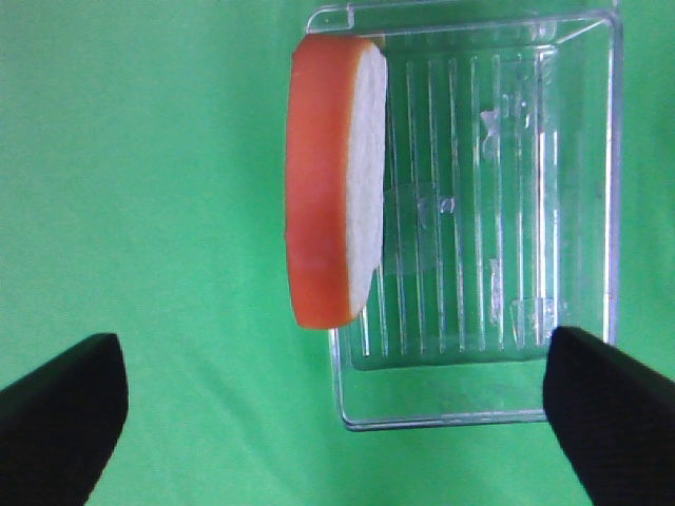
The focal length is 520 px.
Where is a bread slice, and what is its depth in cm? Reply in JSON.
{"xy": [339, 76], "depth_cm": 14.2}
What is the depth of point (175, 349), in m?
0.297
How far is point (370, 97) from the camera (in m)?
0.172
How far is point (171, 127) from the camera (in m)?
0.272
